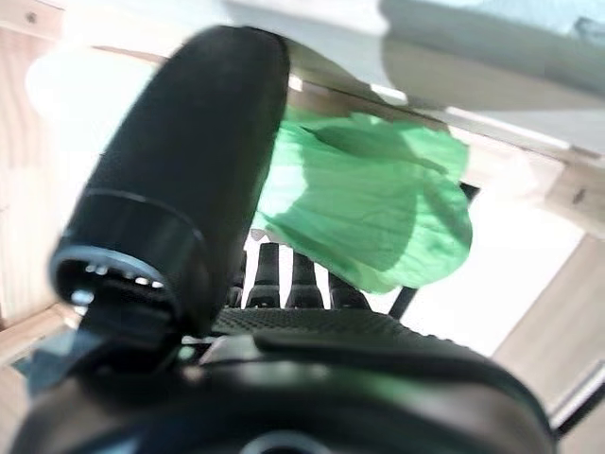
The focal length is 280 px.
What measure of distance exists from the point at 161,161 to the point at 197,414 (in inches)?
1.77

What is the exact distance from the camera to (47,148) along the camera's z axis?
29.4 centimetres

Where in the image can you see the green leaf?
(378, 209)

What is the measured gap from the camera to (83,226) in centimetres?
5.1

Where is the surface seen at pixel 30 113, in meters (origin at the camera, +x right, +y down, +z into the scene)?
(-0.231, -0.108, 0.267)

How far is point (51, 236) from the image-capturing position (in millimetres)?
337

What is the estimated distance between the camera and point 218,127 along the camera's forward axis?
6.6 centimetres

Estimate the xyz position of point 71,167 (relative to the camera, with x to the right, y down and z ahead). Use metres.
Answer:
(-0.218, -0.064, 0.303)

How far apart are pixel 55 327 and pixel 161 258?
1.326 feet

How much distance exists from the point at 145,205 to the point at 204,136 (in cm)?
2.1

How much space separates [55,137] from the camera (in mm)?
293

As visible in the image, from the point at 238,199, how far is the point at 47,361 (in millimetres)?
46

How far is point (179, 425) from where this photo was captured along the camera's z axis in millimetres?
40

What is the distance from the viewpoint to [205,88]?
0.071 meters

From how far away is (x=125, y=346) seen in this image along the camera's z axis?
50mm
